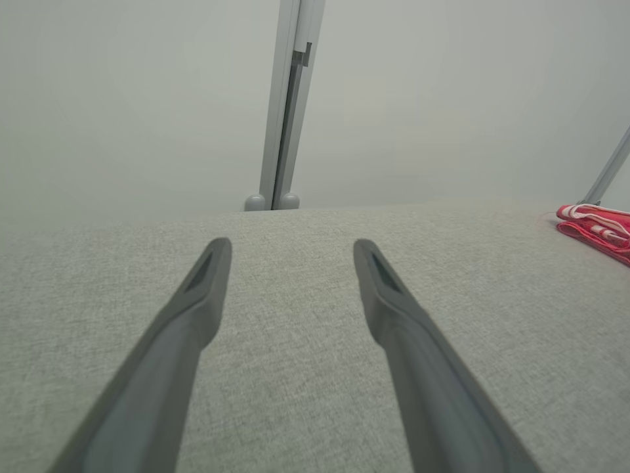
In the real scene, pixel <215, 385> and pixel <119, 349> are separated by 5 centimeters, point to point.
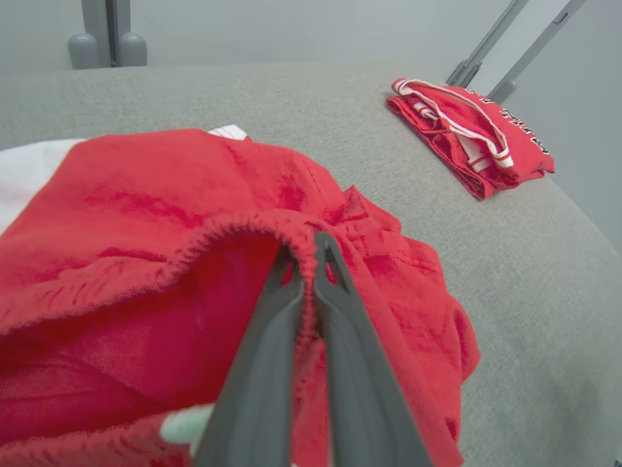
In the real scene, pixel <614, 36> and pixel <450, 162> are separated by 88 centimeters, point to point.
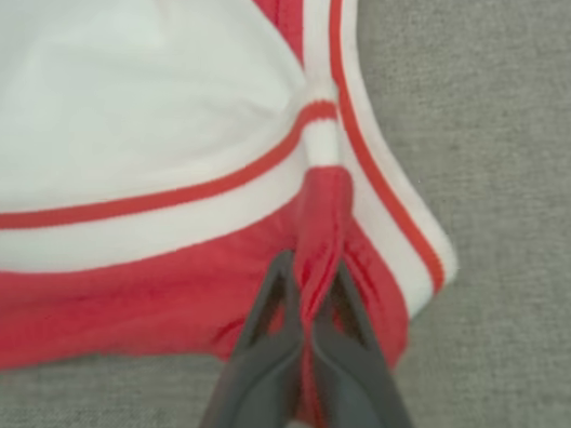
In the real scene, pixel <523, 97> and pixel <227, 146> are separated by 8 centimeters, point to point.
